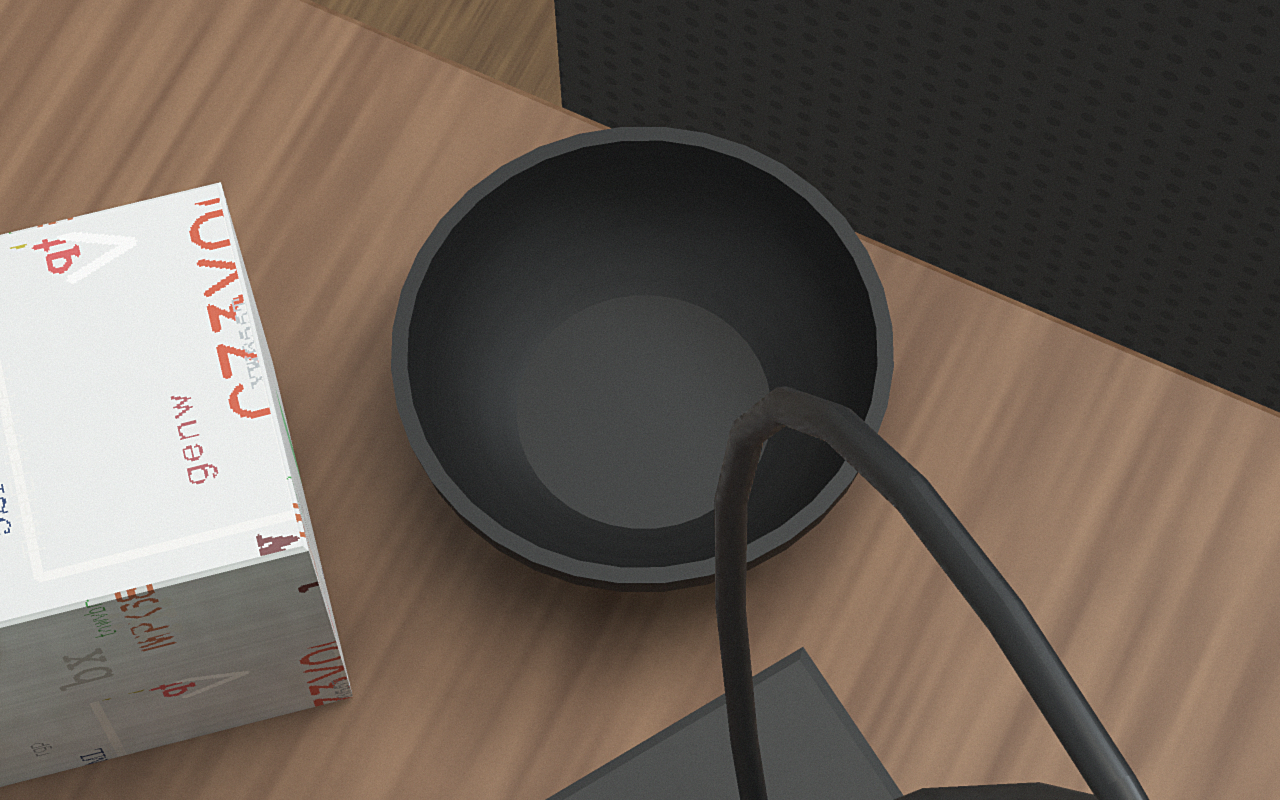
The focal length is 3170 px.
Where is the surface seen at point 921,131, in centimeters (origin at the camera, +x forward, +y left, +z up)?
(108.6, -9.6, 9.2)

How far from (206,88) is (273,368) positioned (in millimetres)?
68

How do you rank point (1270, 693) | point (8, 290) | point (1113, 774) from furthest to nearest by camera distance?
point (1270, 693) → point (8, 290) → point (1113, 774)

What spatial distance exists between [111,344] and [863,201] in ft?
2.105

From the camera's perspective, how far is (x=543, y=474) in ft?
1.983

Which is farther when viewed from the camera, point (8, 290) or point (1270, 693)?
point (1270, 693)

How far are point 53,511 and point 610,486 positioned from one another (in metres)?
0.121

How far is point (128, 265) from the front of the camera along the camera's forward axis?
0.542 metres

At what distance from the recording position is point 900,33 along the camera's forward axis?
3.400 ft

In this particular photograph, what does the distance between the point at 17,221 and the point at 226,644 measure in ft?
0.411

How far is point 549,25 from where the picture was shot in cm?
170.4

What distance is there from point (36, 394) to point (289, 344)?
0.311 feet

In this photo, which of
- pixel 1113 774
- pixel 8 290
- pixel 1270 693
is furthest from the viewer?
pixel 1270 693

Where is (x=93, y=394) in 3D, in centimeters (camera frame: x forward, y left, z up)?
(53.2, 9.2, 0.1)

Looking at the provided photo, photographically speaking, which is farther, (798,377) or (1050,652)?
(798,377)

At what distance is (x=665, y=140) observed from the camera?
0.601 meters

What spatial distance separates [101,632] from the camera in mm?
530

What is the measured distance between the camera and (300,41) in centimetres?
64.8

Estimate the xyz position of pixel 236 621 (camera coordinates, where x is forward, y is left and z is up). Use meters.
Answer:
(0.541, 0.069, -0.038)

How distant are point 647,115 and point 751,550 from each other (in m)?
0.619

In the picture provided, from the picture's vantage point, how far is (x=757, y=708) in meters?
0.467

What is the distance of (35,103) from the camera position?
64.3cm
